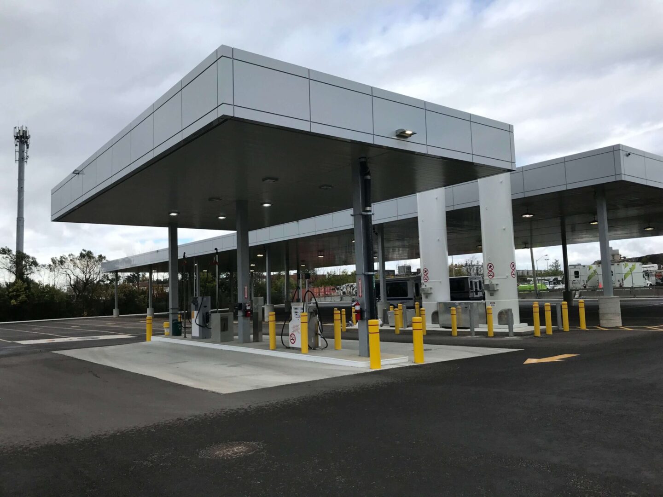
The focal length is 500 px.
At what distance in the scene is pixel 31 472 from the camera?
512 centimetres

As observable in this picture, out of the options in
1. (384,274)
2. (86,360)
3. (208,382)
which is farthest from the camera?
(384,274)

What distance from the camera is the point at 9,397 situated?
30.6 feet

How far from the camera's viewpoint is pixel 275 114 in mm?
9711

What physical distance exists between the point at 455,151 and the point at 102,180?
9611 millimetres

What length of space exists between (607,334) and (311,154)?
11.1 metres

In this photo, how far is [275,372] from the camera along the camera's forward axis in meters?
11.4

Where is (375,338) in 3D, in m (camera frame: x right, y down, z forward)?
(0.95, 1.98, 11.06)

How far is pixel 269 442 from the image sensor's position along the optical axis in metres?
5.89

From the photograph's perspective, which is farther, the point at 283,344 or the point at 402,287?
the point at 402,287

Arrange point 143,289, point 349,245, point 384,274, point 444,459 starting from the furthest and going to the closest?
1. point 143,289
2. point 349,245
3. point 384,274
4. point 444,459

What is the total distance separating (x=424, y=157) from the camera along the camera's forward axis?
12469mm

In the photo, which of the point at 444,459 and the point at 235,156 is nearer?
the point at 444,459

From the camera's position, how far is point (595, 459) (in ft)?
16.3

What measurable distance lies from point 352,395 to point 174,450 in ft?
11.3

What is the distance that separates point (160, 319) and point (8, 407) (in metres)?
34.7

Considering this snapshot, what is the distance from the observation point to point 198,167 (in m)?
12.8

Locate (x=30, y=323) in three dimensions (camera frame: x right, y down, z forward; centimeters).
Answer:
(-2499, 625, 4191)

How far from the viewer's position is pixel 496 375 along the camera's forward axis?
380 inches

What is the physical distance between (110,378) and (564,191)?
16.6 m

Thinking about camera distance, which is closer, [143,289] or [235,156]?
[235,156]

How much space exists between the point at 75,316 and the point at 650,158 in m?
51.7

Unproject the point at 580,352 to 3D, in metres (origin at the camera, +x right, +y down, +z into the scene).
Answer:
(6.06, 2.52, 12.26)
